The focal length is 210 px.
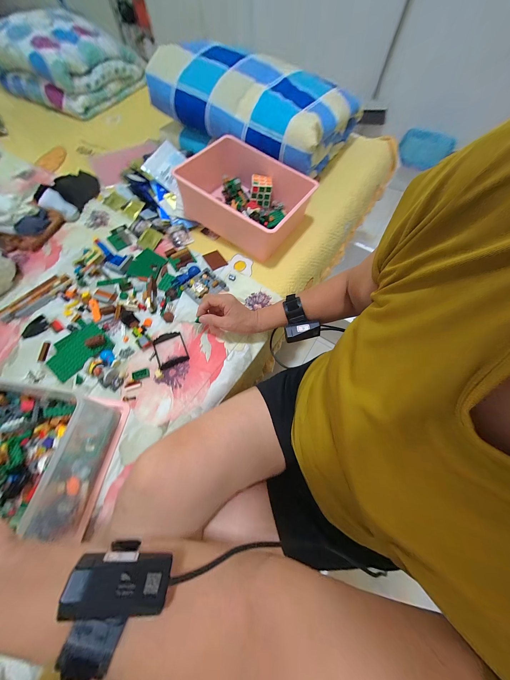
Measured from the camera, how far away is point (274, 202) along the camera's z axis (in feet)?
2.073

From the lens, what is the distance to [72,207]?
633mm

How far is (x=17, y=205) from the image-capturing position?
1.915ft

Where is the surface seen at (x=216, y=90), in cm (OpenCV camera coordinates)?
(-10.6, -69.3, 59.6)

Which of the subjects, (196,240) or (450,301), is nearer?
(450,301)

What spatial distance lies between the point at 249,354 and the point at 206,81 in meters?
0.845

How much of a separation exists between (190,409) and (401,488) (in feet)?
1.133

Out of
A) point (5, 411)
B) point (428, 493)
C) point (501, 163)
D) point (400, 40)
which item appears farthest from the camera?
point (400, 40)

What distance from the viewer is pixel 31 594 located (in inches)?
6.46

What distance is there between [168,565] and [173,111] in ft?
3.235

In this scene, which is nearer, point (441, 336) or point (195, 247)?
point (441, 336)

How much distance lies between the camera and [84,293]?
1.752ft

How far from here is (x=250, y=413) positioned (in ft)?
1.270

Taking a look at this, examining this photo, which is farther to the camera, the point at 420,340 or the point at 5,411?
the point at 5,411

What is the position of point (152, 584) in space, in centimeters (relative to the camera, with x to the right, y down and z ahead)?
(-7.8, 18.7, 16.4)

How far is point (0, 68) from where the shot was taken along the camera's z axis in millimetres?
870

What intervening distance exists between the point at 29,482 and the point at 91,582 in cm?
35.5

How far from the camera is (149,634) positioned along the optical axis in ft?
0.541

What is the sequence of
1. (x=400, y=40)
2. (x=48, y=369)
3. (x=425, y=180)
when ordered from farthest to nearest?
(x=400, y=40) > (x=48, y=369) > (x=425, y=180)

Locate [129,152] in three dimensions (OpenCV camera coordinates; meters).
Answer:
(-0.439, -0.658, 0.752)

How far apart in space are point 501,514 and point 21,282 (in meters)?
0.898

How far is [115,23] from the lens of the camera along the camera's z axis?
1.555m

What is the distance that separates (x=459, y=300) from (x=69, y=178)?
98.8cm
